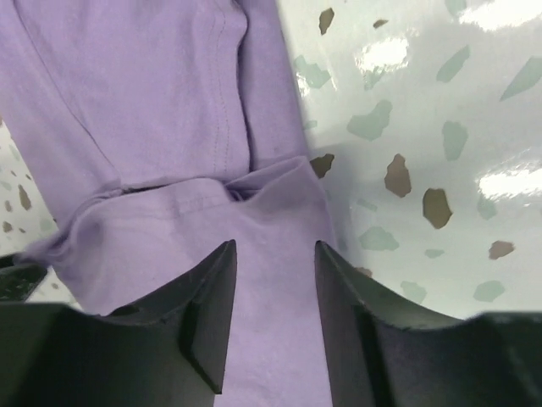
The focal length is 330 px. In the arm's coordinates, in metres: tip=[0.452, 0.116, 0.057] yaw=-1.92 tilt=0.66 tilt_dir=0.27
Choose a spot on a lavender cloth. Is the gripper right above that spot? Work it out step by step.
Lavender cloth: pixel (164, 95)
Spot straight below the gripper: (302, 220)
Offset right in the image ≈ -0.087 m
Offset up in the image ≈ 0.063 m
Image right, in the arm's axes = (cos(yaw), sin(yaw)) = (cos(-1.92), sin(-1.92)) = (-0.342, -0.940)
Image up, in the arm's axes = (-sin(yaw), cos(yaw)) = (0.940, -0.342)
Move = offset right × image right + offset up × image up = -0.087 × (-0.342, -0.940) + 0.063 × (0.940, -0.342) = (0.089, 0.060) m
New position = tip + move = (0.452, 0.116) + (0.089, 0.060) = (0.541, 0.176) m
Length of the move = √(0.089² + 0.060²) = 0.107 m
Lined up (within 0.02 m)? 0.107 ≥ 0.02, so no
